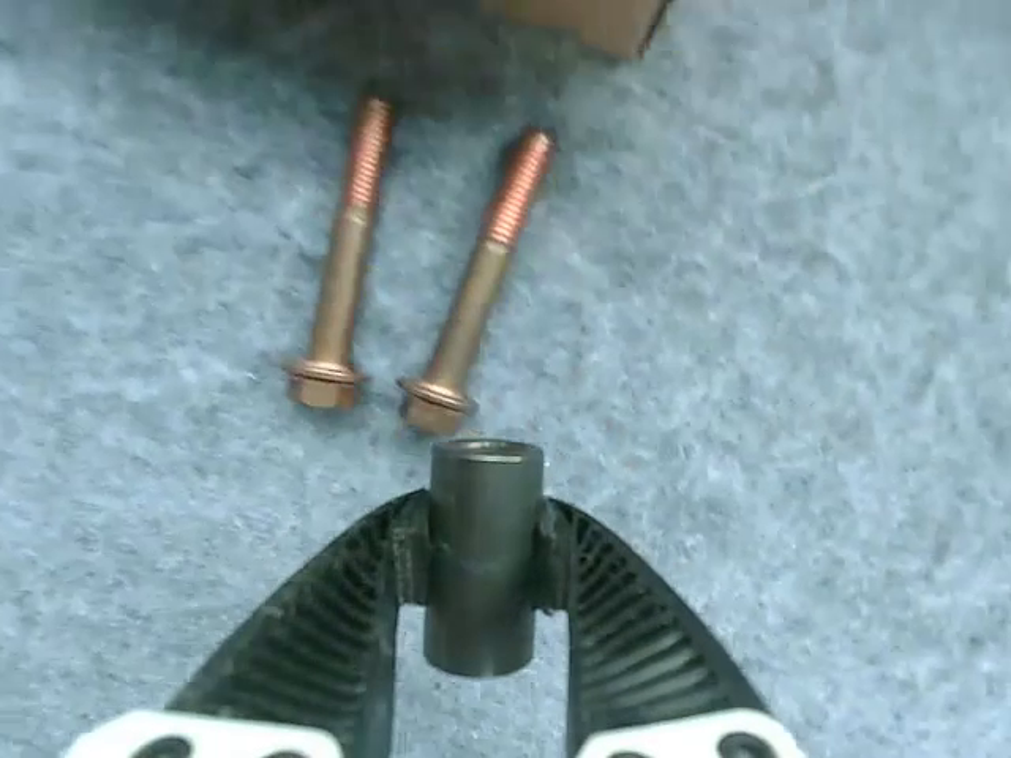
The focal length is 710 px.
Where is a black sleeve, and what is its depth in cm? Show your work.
Location: (487, 472)
Opposite edges: (477, 676), (492, 440)
Size in pixels = sqrt((492 - 477)**2 + (676 - 440)**2) = 236 px
Physical size ~ 3.8 cm
Distance = focal length * physical size / size in pixels = 710 * 3.8 / 236 = 11.4 cm
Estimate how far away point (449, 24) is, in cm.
17.3
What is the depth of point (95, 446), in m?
0.183
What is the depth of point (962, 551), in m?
0.185
